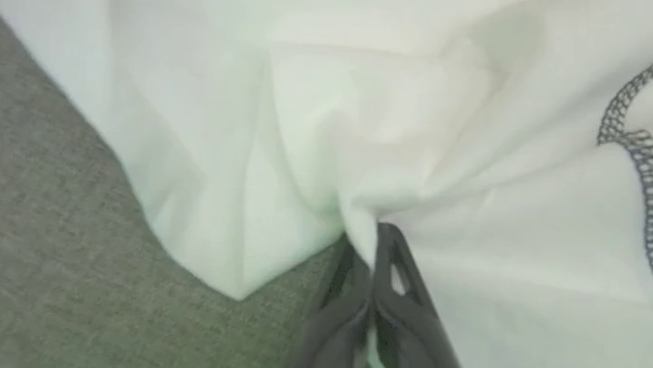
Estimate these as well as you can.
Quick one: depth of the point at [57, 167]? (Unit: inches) 4.3 in
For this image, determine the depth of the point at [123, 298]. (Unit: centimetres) 10.0 cm
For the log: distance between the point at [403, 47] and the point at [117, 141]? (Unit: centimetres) 8.3 cm
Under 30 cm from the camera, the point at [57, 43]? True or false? True
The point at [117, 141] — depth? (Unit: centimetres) 11.4 cm
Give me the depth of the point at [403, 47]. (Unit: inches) 5.3 in
